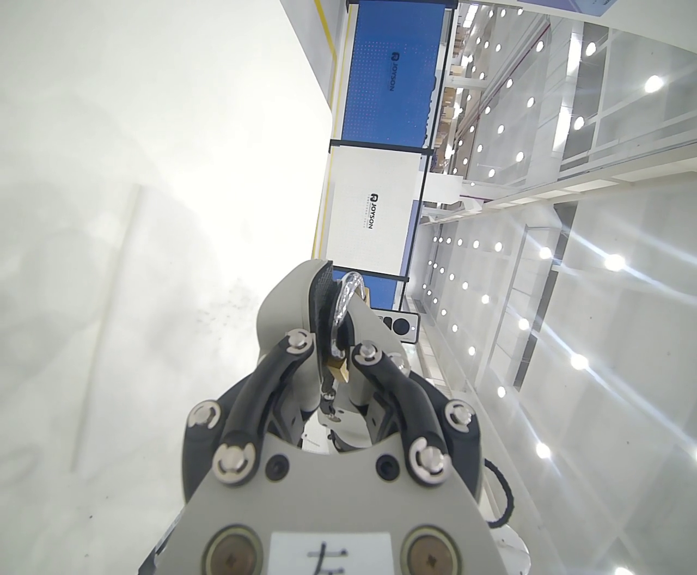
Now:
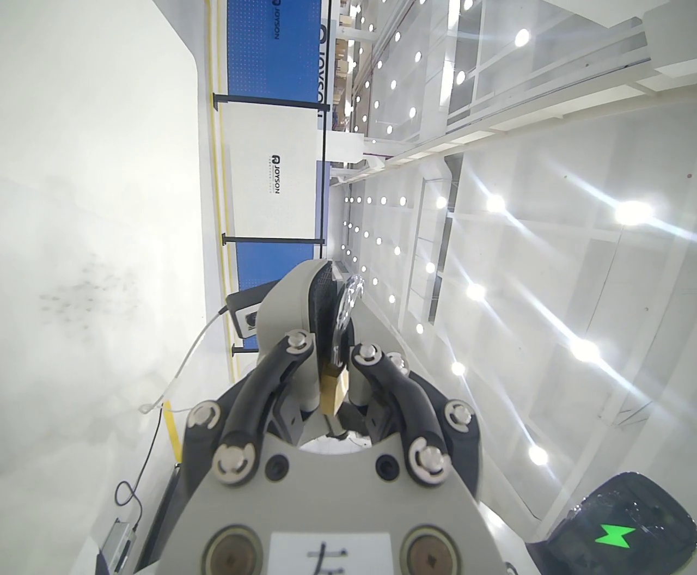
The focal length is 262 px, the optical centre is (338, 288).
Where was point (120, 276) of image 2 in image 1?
[253, 298]
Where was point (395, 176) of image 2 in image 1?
[492, 220]
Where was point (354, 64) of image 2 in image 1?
[460, 110]
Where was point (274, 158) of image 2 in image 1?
[373, 196]
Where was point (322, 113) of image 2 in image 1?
[425, 157]
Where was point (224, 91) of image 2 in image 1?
[338, 136]
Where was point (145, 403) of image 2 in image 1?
hidden
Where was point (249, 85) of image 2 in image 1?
[361, 131]
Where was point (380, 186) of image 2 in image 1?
[474, 229]
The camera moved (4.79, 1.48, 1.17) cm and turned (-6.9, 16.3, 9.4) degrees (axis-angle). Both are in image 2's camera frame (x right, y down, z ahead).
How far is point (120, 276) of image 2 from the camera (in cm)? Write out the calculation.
Match in image 1: (253, 298)
Lens distortion: too large to triangulate
Depth ~ 29.5 cm
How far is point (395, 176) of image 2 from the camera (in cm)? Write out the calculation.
Match in image 1: (492, 220)
Lens distortion: small
With the camera's turn undone = (492, 220) rotated by (6.9, -16.3, -9.4) degrees = (394, 177)
Shift in x = 394 - 395 = -1 px, too small to triangulate
Depth ~ 609.2 cm
